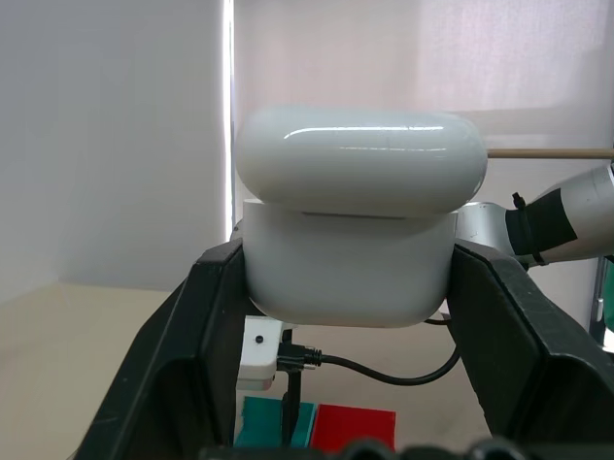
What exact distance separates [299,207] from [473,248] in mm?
41

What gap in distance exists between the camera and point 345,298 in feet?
0.292

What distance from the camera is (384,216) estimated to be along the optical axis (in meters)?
0.081

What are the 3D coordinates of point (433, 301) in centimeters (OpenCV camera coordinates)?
(2.9, 1.7, 8.9)

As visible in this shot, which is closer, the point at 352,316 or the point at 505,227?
the point at 352,316

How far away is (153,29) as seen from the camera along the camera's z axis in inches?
34.10

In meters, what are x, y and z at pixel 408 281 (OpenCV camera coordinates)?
(0.023, 0.012, 0.087)

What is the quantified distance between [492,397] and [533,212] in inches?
11.27

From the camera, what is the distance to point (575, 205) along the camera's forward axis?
28.7cm

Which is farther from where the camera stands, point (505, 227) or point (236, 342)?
point (505, 227)

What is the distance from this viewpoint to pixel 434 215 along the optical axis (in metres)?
0.079

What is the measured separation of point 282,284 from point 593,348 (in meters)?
0.059

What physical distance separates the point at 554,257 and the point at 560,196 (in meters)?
0.049

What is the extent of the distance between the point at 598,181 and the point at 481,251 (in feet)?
0.889

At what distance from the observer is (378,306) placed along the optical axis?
0.089 meters

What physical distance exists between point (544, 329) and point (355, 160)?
0.042 m

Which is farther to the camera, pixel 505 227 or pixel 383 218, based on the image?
pixel 505 227

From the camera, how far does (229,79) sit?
2.950 ft

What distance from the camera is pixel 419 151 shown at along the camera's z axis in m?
0.069

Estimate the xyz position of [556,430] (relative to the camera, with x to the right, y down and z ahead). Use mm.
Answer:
(41, 33, 63)

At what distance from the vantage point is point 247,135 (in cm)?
7.3
